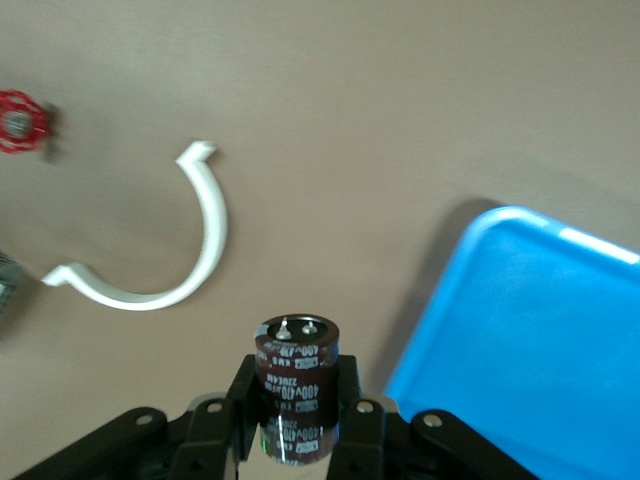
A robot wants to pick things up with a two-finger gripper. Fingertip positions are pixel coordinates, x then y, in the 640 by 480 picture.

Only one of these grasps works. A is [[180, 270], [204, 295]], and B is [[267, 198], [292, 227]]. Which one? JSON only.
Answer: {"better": "A", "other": "misses"}

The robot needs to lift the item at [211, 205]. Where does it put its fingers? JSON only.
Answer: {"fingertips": [[181, 268], [205, 295]]}

